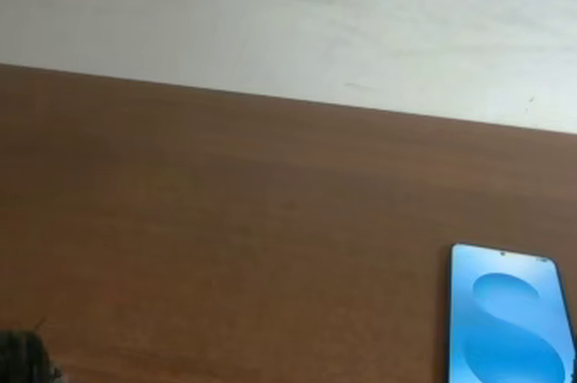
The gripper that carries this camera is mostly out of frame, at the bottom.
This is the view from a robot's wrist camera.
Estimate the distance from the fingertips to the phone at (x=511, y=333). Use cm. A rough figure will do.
Approximately 27cm
